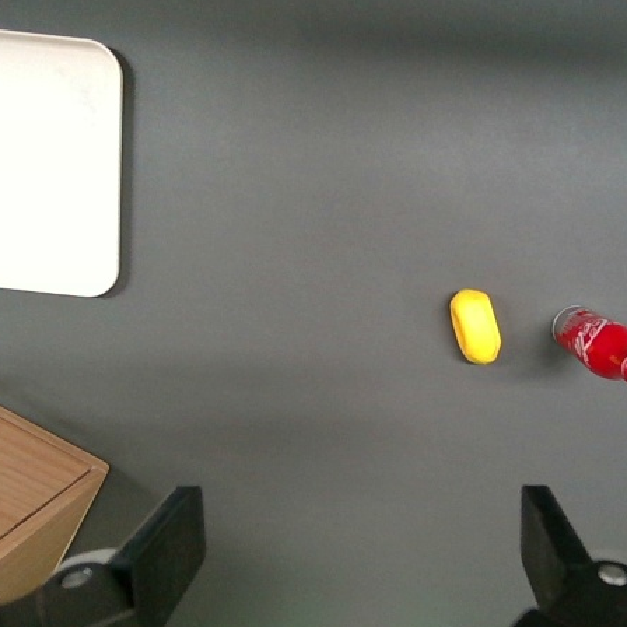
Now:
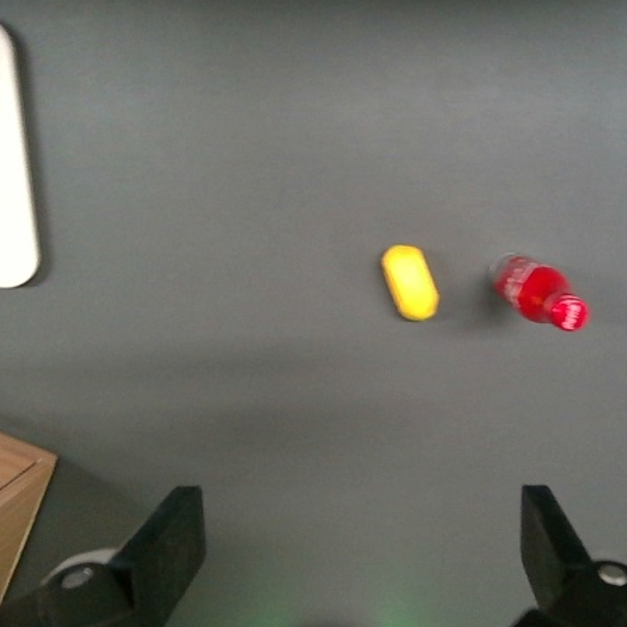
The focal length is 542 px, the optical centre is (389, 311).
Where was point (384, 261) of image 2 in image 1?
[452, 303]
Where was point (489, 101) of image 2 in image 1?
[567, 158]
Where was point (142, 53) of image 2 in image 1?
[241, 87]
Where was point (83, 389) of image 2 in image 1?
[144, 402]
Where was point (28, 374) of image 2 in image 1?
[93, 382]
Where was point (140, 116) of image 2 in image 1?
[232, 146]
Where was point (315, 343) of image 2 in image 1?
[375, 377]
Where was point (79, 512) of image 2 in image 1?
[123, 524]
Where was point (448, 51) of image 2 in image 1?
[533, 107]
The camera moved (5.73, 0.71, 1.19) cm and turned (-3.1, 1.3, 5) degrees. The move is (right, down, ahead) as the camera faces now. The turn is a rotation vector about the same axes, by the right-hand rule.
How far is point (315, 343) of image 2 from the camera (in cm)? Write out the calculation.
Same point in image 1: (375, 377)
Lens distortion: small
Corrected for the turn = (375, 377) rotated by (3.1, -1.3, -5) degrees = (367, 349)
Parallax in x = 367 − 315 = 52 px
Pixels from centre = 367 − 389 = -22 px
Depth = (focal length × move right − pixels from centre × move ahead) ÷ parallax = (542 × 5.73 − (-22) × 1.19) ÷ 52 = (3105.66 − (-26.18)) ÷ 52 = 3131.84 ÷ 52 = 60.2 cm
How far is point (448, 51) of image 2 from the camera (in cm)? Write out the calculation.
Same point in image 1: (533, 107)
Lens distortion: small
Corrected for the turn = (533, 107) rotated by (3.1, -1.3, -5) degrees = (503, 62)
Parallax in x = 503 − 448 = 55 px
Pixels from centre = 503 − 389 = 114 px
Depth = (focal length × move right − pixels from centre × move ahead) ÷ parallax = (542 × 5.73 − 114 × 1.19) ÷ 55 = (3105.66 − 135.66) ÷ 55 = 2970 ÷ 55 = 54.0 cm
